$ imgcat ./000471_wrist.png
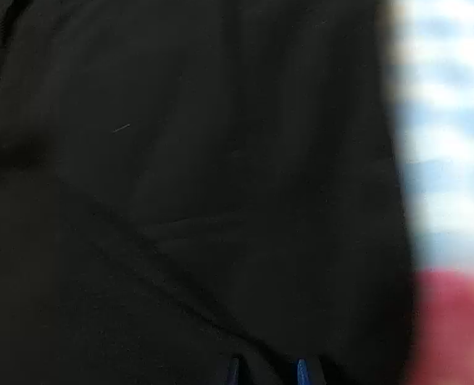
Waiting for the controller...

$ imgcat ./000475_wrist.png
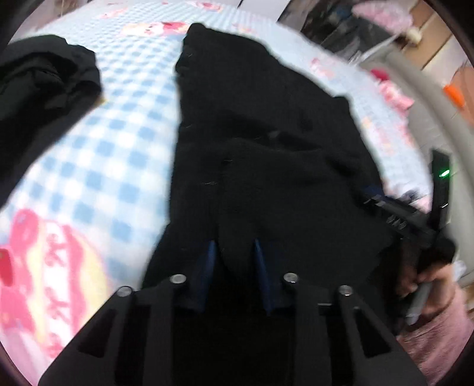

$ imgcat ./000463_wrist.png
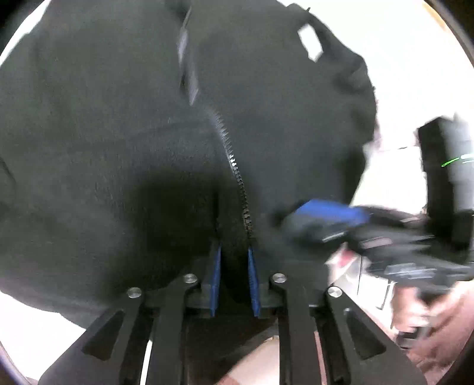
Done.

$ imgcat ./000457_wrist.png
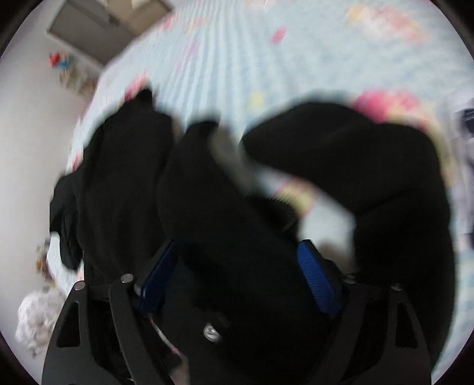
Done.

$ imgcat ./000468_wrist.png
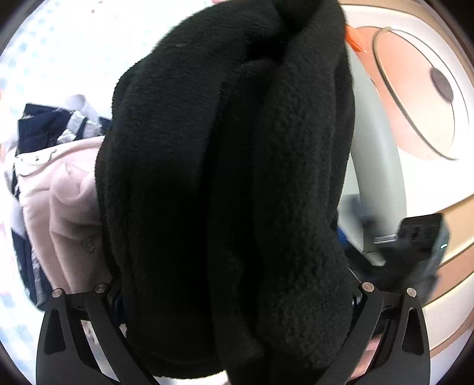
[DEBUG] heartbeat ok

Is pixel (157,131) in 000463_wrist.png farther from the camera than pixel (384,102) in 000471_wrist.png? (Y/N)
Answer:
N
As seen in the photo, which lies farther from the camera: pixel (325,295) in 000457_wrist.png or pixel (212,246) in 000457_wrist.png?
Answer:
pixel (212,246) in 000457_wrist.png
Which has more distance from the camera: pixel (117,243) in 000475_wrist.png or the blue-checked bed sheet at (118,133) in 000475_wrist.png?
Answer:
the blue-checked bed sheet at (118,133) in 000475_wrist.png
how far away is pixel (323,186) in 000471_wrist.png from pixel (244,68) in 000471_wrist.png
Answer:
about 7 cm
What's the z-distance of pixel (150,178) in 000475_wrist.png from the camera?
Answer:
about 13 cm
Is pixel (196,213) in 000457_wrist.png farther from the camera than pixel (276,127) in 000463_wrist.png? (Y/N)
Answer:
N
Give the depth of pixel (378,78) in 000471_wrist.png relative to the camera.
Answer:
about 16 cm
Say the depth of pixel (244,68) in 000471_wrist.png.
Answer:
about 18 cm
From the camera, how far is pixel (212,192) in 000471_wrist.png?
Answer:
about 16 cm
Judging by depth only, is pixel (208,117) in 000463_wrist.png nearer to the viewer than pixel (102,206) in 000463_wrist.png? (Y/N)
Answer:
N
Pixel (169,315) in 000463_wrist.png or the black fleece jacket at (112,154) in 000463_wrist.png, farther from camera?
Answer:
the black fleece jacket at (112,154) in 000463_wrist.png
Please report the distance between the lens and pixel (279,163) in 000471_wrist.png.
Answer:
about 16 cm
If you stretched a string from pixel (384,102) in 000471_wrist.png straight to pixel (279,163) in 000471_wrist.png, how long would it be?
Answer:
about 6 cm
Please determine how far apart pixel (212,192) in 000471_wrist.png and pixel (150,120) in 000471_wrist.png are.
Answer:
about 5 cm
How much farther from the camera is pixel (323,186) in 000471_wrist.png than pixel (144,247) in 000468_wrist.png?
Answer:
10 cm
